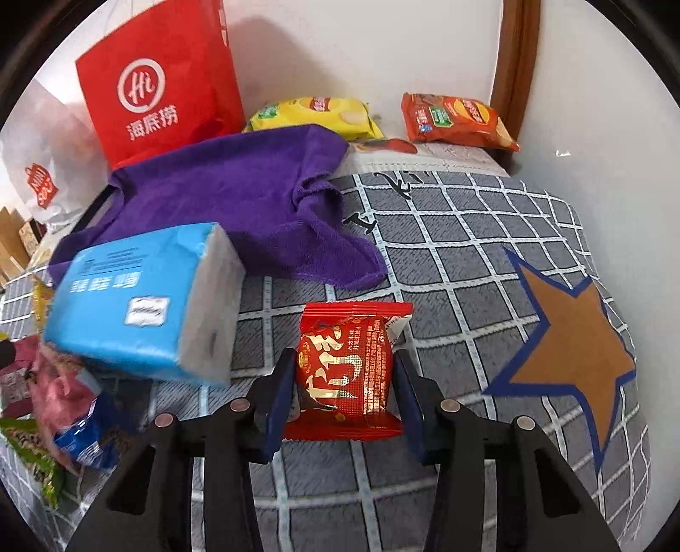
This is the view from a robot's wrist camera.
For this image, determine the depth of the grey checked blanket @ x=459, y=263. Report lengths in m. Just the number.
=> 0.185
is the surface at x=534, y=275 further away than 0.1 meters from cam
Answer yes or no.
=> yes
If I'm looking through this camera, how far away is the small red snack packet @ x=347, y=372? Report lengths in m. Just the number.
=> 0.099
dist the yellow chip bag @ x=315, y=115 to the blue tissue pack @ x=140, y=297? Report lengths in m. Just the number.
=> 0.312
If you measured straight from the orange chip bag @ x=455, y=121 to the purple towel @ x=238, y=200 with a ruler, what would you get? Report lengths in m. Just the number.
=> 0.326
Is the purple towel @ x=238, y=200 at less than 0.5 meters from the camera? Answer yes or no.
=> yes
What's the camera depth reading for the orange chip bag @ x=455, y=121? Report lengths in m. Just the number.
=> 0.310
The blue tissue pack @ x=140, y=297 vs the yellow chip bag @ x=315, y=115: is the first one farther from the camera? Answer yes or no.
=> no
